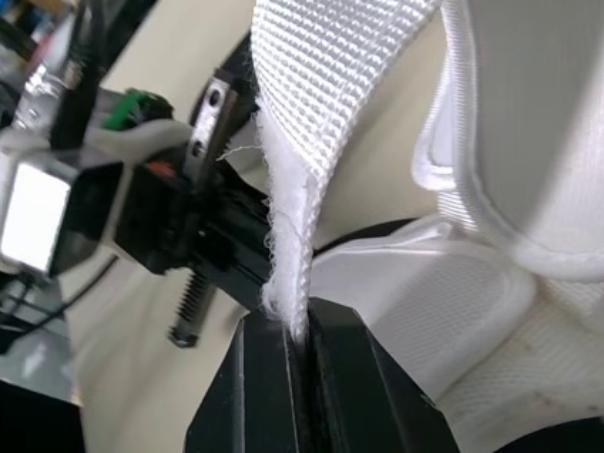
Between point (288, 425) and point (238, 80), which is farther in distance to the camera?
point (238, 80)

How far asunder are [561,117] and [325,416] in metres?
0.087

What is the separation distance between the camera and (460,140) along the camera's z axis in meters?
0.127

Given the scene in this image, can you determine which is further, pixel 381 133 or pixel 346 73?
pixel 381 133

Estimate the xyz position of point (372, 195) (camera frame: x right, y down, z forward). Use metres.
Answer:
(0.031, -0.013, 0.251)

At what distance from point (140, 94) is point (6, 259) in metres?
0.107

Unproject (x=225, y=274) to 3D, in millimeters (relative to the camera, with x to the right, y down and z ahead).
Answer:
(-28, 18, 203)

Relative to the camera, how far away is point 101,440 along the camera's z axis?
0.299 m

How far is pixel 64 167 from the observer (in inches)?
6.54

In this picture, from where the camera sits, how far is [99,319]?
37.6cm

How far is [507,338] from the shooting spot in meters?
0.155

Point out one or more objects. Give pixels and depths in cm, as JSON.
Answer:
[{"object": "strap", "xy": [353, 16], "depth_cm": 8.5}]

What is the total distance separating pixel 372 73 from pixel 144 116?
0.182 metres

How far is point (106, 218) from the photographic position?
20.3 centimetres

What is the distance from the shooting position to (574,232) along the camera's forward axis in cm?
12.2

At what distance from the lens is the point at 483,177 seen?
0.127 m

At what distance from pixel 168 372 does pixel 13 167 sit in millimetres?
159

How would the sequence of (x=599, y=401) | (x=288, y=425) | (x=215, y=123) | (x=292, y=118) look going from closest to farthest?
(x=288, y=425), (x=292, y=118), (x=599, y=401), (x=215, y=123)
